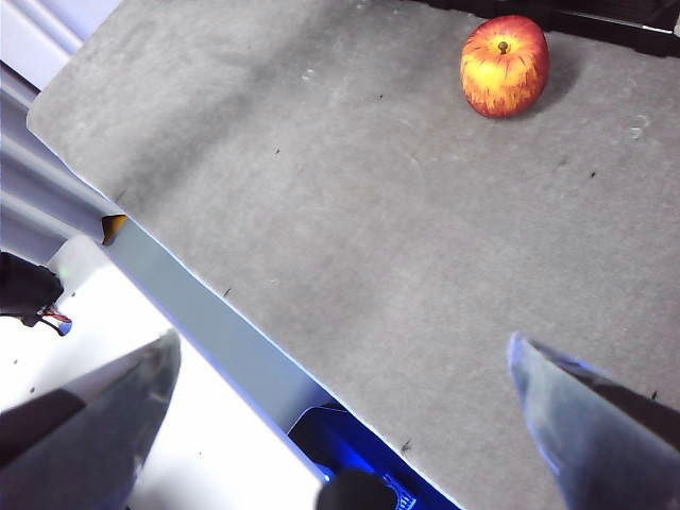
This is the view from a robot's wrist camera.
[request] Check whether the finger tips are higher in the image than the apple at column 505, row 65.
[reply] No.
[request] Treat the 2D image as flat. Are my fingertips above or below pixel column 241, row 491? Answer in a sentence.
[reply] The fingertips appear above pixel column 241, row 491 in the 2D image.
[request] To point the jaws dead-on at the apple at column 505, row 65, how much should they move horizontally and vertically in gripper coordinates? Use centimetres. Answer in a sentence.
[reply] You'd move 12 centimeters right and 7 centimeters up.
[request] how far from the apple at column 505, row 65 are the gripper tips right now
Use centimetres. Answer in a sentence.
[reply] It's 31 centimeters.
